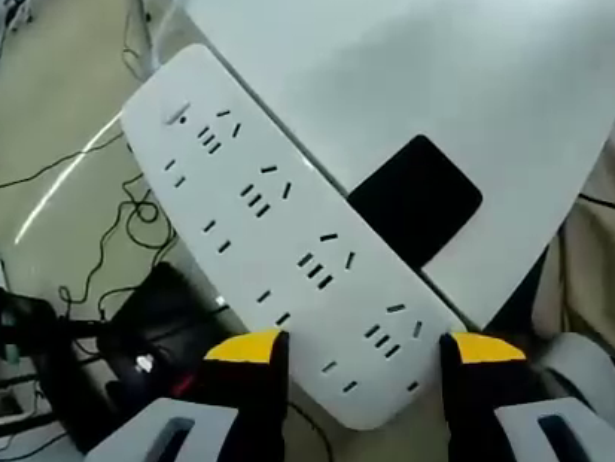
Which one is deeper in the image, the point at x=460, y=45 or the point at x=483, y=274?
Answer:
The point at x=460, y=45.
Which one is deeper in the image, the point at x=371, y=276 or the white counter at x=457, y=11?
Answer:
The white counter at x=457, y=11.
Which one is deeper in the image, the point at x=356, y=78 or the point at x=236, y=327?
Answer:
The point at x=236, y=327.
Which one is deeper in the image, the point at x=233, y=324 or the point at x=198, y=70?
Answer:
The point at x=233, y=324.
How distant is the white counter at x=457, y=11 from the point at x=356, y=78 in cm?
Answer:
10.9 cm.
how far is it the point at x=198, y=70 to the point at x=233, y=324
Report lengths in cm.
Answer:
79.9 cm.
